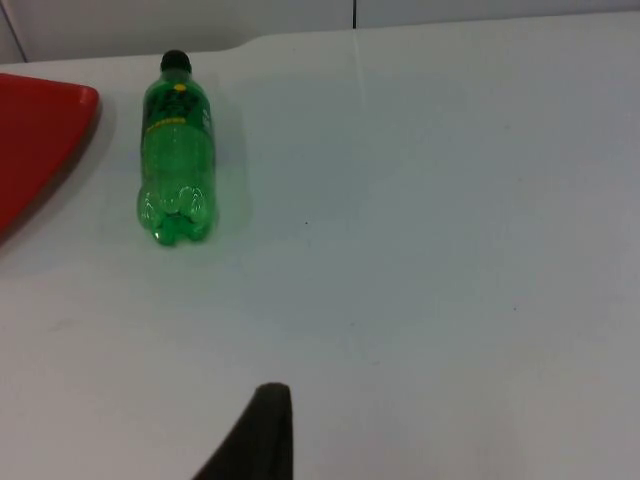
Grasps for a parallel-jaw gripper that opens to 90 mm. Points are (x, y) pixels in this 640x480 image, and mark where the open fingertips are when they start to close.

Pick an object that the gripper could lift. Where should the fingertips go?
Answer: [[135, 136], [224, 127]]

